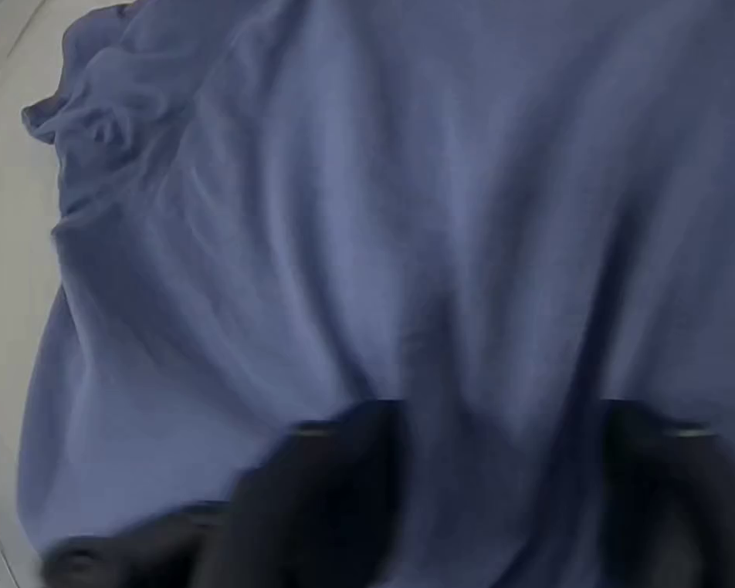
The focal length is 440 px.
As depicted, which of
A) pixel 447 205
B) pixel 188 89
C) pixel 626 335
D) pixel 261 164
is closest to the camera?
pixel 626 335

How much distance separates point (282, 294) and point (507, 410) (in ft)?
0.314

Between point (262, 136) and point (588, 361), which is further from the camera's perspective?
point (262, 136)

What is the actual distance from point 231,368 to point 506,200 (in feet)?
0.433

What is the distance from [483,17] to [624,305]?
5.64 inches

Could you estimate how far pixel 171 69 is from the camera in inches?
8.71

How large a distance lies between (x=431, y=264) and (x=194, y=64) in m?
0.185

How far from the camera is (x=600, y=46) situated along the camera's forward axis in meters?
0.145

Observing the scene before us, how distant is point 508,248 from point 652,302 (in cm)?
5.5

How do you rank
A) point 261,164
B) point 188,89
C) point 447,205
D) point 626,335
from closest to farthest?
point 626,335 → point 447,205 → point 261,164 → point 188,89

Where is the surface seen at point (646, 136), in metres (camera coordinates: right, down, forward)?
(0.104, -0.059, 0.134)

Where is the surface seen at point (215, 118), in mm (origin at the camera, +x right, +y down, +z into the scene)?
(-82, -84, 207)

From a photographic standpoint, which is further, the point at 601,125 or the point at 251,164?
the point at 251,164

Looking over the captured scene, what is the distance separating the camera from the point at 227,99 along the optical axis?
8.16 inches

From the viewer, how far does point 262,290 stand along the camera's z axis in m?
0.181

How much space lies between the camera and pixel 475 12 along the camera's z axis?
0.170 m

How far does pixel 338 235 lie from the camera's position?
170 millimetres

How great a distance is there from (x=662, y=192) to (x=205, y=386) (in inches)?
8.02

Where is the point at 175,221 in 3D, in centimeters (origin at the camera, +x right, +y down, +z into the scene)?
(-9.5, -3.1, 20.4)

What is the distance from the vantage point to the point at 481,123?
0.156m

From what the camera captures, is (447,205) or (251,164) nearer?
(447,205)

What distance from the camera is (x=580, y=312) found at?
0.132 meters

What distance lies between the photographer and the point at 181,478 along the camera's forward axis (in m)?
0.182
